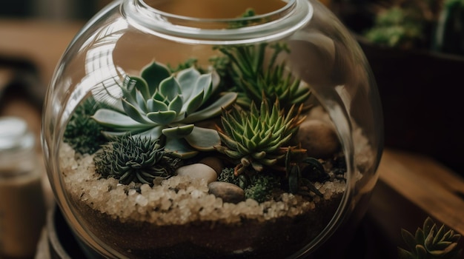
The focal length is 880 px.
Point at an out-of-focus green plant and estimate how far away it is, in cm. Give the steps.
Location: (396, 28)
Endpoints: (364, 32), (423, 26)
Size in the image = √((423 − 364)² + (32 − 26)²) = 59 px
Actual size ≈ 5.7 cm
Depth = focal length × actual size ÷ size in the image = 880 × 5.7 ÷ 59 = 85.0 cm
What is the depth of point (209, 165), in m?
0.59
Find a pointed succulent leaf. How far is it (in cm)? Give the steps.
Location: (212, 108)
Endpoints: (183, 122), (236, 95)
Size in the image = √((236 − 183)² + (122 − 95)²) = 59 px
Actual size ≈ 4.2 cm
Depth = focal length × actual size ÷ size in the image = 880 × 4.2 ÷ 59 = 62.6 cm
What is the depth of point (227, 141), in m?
0.59
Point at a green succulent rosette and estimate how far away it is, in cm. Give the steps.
Location: (167, 108)
Endpoints: (96, 111), (234, 101)
Size in the image = √((234 − 96)² + (111 − 101)²) = 138 px
Actual size ≈ 9.5 cm
Depth = focal length × actual size ÷ size in the image = 880 × 9.5 ÷ 138 = 60.6 cm
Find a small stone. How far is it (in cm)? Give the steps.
Location: (318, 138)
Endpoints: (300, 124), (335, 152)
Size in the image = √((335 − 300)² + (152 − 124)²) = 45 px
Actual size ≈ 3.3 cm
Depth = focal length × actual size ÷ size in the image = 880 × 3.3 ÷ 45 = 64.5 cm
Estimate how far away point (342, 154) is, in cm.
63.8
